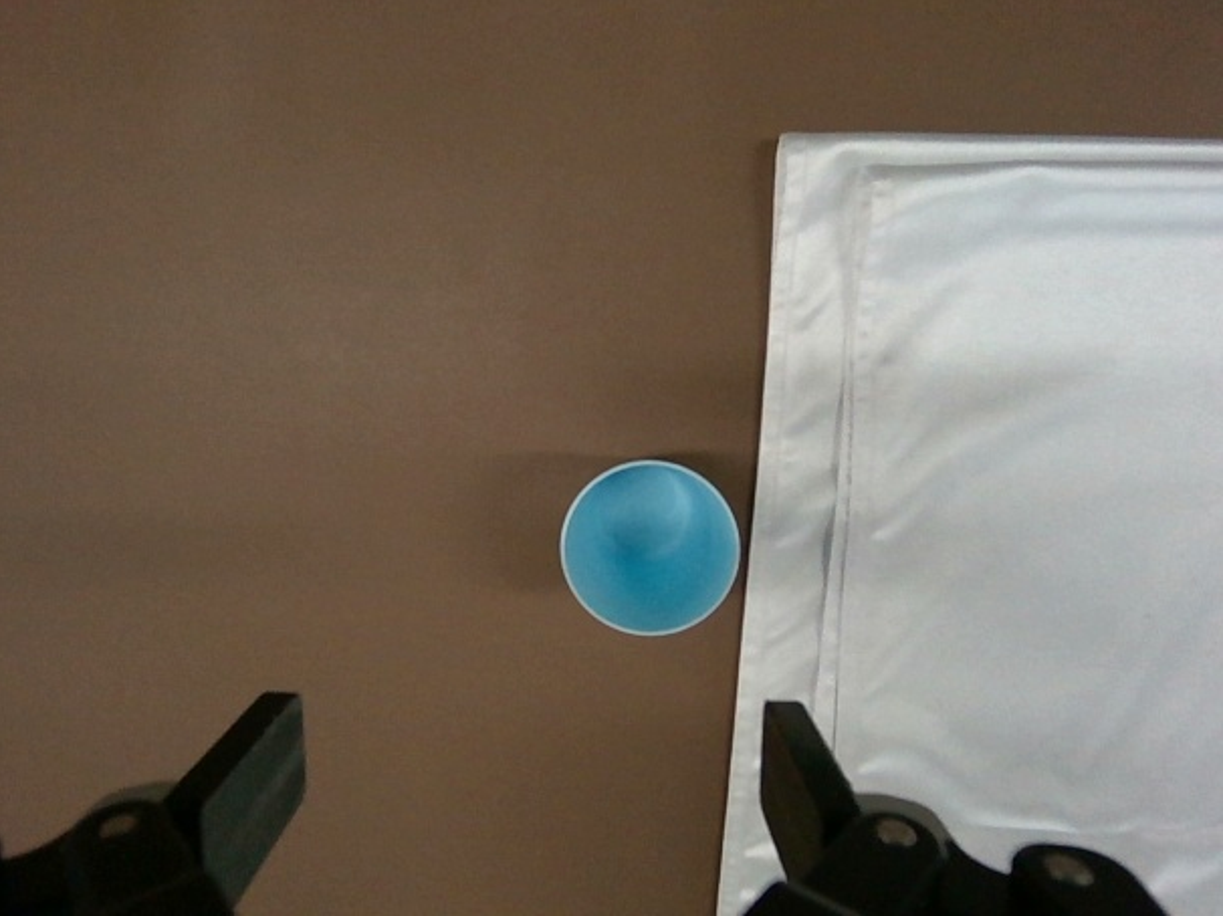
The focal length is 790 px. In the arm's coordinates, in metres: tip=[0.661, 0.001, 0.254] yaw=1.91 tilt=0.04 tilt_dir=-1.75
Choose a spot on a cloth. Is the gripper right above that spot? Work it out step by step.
Cloth: at (987, 557)
Spot straight below the gripper: (577, 536)
Error right in the picture ~ 0.216 m
Error up in the picture ~ -0.022 m
Picture right, in the arm's axes = (cos(yaw), sin(yaw)) = (cos(1.91), sin(1.91)) = (-0.333, 0.943)
Picture up, in the arm's axes = (-sin(yaw), cos(yaw)) = (-0.943, -0.333)
Move = error right * picture right + error up * picture up = 0.216 * (-0.333, 0.943) + (-0.022) * (-0.943, -0.333) = (-0.051, 0.211) m
Target = tip + move = (0.661, 0.001) + (-0.051, 0.211) = (0.610, 0.212) m
Length of the move = sqrt((-0.051)**2 + 0.211**2) = 0.217 m
Lined up (within 0.02 m)? 0.217 >= 0.02, so no
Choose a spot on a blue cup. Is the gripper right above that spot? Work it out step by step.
Blue cup: at (650, 531)
Spot straight below the gripper: (577, 536)
Error right in the picture ~ 0.038 m
Error up in the picture ~ -0.005 m
Picture right, in the arm's axes = (cos(yaw), sin(yaw)) = (cos(1.91), sin(1.91)) = (-0.333, 0.943)
Picture up, in the arm's axes = (-sin(yaw), cos(yaw)) = (-0.943, -0.333)
Move = error right * picture right + error up * picture up = 0.038 * (-0.333, 0.943) + (-0.005) * (-0.943, -0.333) = (-0.008, 0.037) m
Target = tip + move = (0.661, 0.001) + (-0.008, 0.037) = (0.653, 0.038) m
Length of the move = sqrt((-0.008)**2 + 0.037**2) = 0.038 m
Lined up (within 0.02 m)? 0.038 >= 0.02, so no
